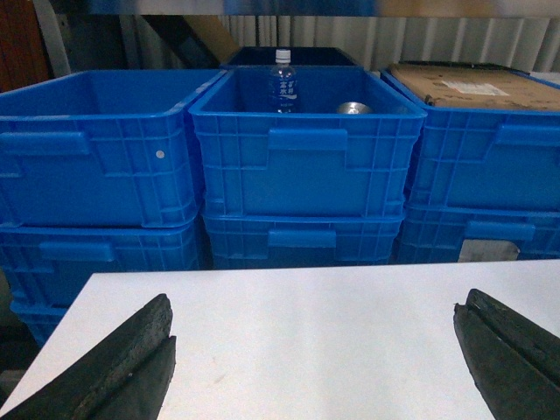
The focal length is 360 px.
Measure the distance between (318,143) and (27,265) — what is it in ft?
1.529

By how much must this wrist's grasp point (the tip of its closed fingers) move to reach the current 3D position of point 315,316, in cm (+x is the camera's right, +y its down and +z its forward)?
(2.5, 9.7, 33.6)

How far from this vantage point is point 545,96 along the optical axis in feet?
2.002

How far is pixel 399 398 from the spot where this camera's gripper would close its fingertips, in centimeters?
30.1

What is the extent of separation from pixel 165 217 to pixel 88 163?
0.116 metres

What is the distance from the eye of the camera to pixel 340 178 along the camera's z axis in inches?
19.79

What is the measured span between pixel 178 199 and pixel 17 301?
35.1cm

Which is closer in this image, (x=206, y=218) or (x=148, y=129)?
(x=148, y=129)

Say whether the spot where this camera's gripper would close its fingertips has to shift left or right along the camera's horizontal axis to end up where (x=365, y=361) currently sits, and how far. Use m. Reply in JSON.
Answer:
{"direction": "right", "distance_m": 0.074}

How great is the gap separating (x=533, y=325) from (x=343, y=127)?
401 millimetres

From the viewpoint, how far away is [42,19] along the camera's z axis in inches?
28.35

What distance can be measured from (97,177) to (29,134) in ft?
0.283

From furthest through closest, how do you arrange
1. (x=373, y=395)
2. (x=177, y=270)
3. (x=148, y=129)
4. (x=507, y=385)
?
(x=177, y=270) → (x=148, y=129) → (x=373, y=395) → (x=507, y=385)

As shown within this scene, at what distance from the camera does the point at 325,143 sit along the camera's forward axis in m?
0.455

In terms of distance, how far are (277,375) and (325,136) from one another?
0.285m

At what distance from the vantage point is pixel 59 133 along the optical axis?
42.2 cm

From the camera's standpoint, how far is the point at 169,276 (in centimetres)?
49.9

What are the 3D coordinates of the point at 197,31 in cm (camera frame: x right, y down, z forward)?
(-29.7, -61.4, 115.5)

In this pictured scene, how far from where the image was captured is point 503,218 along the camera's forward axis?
56.4cm

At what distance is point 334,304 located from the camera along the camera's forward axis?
0.453 meters

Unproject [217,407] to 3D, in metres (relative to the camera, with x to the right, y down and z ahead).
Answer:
(-0.066, 0.178, 0.333)

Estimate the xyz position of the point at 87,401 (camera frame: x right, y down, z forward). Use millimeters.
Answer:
(-36, 33, 64)

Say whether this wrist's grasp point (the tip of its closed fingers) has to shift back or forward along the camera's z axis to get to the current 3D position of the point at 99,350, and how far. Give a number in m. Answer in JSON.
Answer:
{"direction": "back", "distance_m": 0.024}

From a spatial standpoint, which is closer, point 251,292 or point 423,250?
point 251,292

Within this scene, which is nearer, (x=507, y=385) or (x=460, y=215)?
(x=507, y=385)

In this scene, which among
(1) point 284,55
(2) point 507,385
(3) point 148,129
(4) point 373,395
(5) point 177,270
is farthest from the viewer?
(1) point 284,55

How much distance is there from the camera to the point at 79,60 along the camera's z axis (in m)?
0.850
